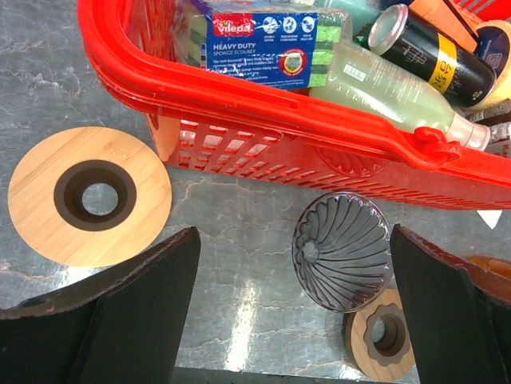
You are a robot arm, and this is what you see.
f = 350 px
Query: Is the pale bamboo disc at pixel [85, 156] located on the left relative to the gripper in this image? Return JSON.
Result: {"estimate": true}
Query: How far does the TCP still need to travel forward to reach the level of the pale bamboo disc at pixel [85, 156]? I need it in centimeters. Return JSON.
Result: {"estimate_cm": 12.7}
